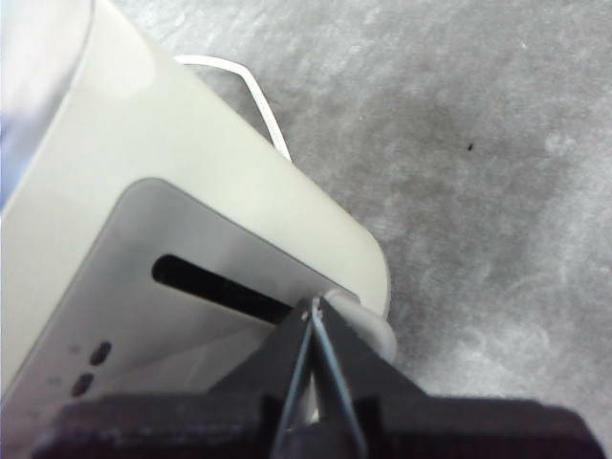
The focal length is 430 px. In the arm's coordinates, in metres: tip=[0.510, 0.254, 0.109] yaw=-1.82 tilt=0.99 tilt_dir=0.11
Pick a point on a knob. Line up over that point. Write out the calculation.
Knob: pixel (371, 330)
Where the gripper would land: (404, 383)
Gap right in the image: about 0.006 m (as if seen from straight overhead; perspective puts the point's pixel left of the landing spot)
Gap up in the image: about 0.008 m
Image right, in the arm's axes = (cos(yaw), sin(yaw)) = (cos(-1.82), sin(-1.82)) = (-0.247, -0.969)
Image up, in the arm's axes = (-sin(yaw), cos(yaw)) = (0.969, -0.247)
Move = gap right * image right + gap up * image up = 0.006 * (-0.247, -0.969) + 0.008 * (0.969, -0.247) = (0.006, -0.008) m
Target = tip + move = (0.510, 0.254) + (0.006, -0.008) = (0.516, 0.246) m
Distance to move = sqrt(0.006^2 + (-0.008)^2) = 0.010 m
Lined up before the move (within 0.02 m)? 0.010 < 0.02, so yes
